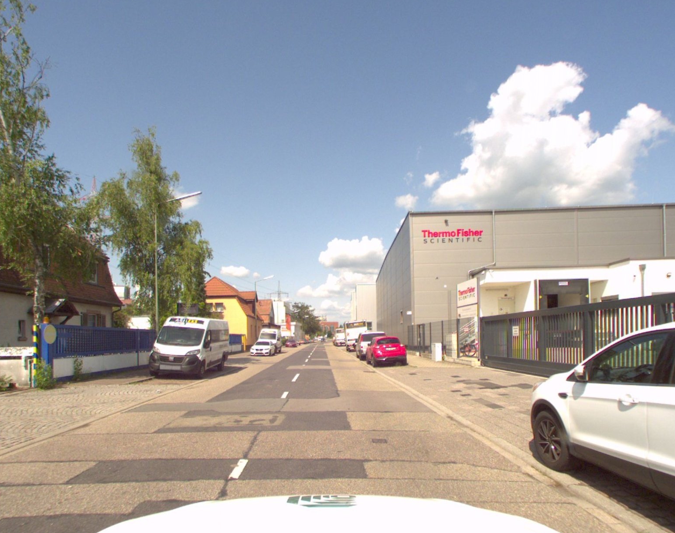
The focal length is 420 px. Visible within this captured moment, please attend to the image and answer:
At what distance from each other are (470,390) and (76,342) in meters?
13.1

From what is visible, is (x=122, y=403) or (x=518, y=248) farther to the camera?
(x=518, y=248)

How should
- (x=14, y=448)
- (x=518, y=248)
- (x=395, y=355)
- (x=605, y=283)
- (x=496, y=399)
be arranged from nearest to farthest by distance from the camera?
(x=14, y=448)
(x=496, y=399)
(x=395, y=355)
(x=605, y=283)
(x=518, y=248)

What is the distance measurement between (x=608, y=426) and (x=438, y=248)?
96.8 feet

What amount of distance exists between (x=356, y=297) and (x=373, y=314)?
4.24 m

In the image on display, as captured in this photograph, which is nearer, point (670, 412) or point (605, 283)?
point (670, 412)

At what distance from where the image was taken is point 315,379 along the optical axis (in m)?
14.8

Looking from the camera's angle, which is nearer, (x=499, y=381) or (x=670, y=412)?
(x=670, y=412)

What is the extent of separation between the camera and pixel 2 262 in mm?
16924

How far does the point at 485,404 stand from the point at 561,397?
15.2ft

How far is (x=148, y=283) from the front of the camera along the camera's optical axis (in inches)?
883

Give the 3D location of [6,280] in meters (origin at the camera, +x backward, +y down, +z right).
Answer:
(-16.48, 0.58, -13.35)

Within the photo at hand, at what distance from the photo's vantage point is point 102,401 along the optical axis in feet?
32.5

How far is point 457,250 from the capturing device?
32688 mm

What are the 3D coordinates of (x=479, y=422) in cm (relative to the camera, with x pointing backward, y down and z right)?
(-726, 272, 250)

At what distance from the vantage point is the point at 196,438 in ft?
19.6

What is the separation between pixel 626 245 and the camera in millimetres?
32377

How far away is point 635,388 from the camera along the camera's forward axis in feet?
11.7

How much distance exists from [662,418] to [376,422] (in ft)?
15.2

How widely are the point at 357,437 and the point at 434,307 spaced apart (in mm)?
26949

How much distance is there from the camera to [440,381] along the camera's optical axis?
524 inches

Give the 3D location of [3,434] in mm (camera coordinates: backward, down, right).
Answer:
(-6301, 2685, -5473)

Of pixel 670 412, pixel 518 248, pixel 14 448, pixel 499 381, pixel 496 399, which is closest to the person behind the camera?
pixel 670 412
